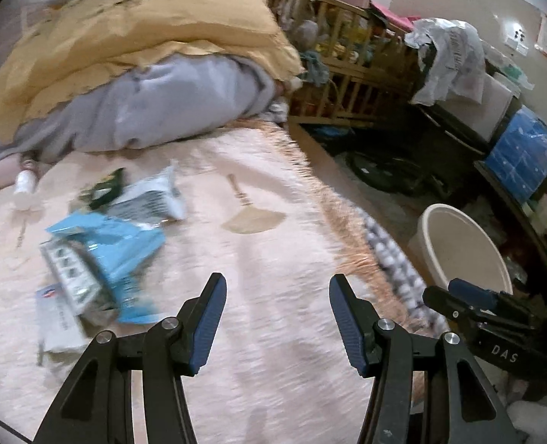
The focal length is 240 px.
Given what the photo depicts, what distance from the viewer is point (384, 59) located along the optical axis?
2.841 ft

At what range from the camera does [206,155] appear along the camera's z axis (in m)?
0.326

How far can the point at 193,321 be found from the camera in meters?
0.080

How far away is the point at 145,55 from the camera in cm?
25.6

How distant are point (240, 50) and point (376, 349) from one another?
0.418 metres

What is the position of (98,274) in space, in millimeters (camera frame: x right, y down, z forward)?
(-165, 49, 173)

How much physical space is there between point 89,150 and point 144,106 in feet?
0.532

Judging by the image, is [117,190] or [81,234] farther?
[117,190]

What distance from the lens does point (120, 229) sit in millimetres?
213

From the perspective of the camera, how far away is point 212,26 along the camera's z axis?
0.265 meters

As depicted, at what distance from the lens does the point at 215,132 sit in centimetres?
36.6

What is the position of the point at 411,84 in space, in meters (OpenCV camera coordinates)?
(0.807, -0.809, 1.028)

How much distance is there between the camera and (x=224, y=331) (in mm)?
189

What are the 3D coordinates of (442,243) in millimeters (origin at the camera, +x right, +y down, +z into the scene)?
(377, 47, 425)

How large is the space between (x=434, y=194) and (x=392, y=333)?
1540mm

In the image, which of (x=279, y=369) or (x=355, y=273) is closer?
(x=279, y=369)

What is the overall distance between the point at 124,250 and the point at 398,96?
1449mm

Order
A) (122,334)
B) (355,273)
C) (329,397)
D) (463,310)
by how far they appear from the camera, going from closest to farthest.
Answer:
(463,310)
(329,397)
(122,334)
(355,273)

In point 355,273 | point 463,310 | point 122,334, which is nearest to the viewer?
point 463,310

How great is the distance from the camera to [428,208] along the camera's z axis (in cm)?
34.9

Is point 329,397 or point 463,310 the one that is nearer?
point 463,310

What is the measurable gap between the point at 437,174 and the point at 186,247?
1.503 meters

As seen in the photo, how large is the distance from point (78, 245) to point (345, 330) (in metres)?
0.253
